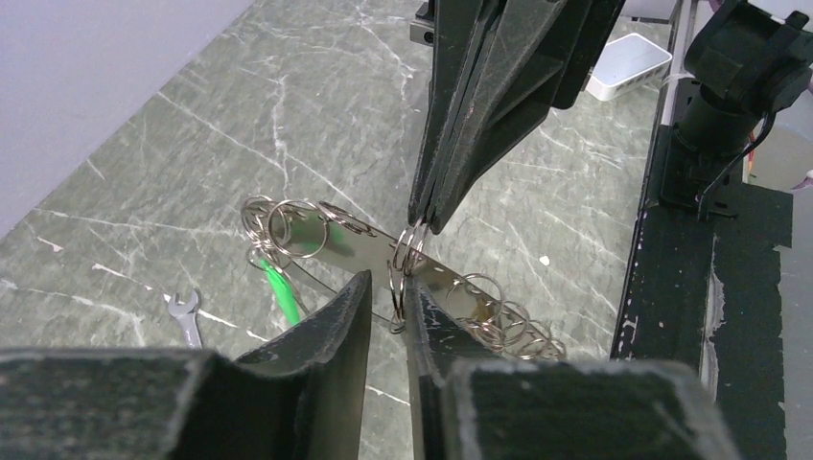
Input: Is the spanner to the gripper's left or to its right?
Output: left
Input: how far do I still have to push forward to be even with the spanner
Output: approximately 12 centimeters
